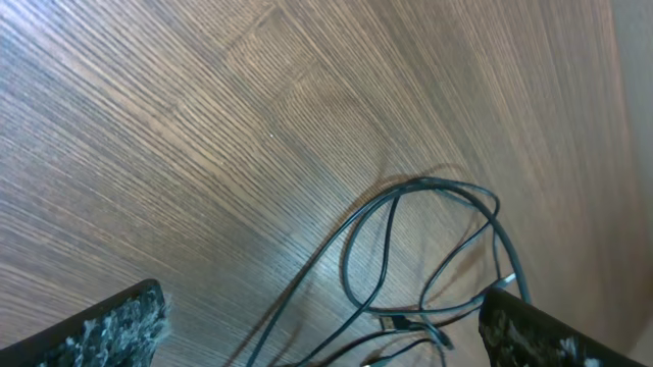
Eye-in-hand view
the spot at pixel x=367, y=269 vs the spot at pixel x=206, y=91 farther:
The spot at pixel x=367, y=269
Euclidean the spot at pixel x=422, y=74–the spot at pixel x=258, y=141:
131 mm
the spot at pixel x=422, y=74 depth estimate:
240 mm
the spot at pixel x=348, y=43 distance from lens:
205 mm
the spot at pixel x=372, y=159 depth:
238 mm
deeper object, the spot at pixel x=258, y=141 vs the spot at pixel x=450, y=94:
The spot at pixel x=450, y=94
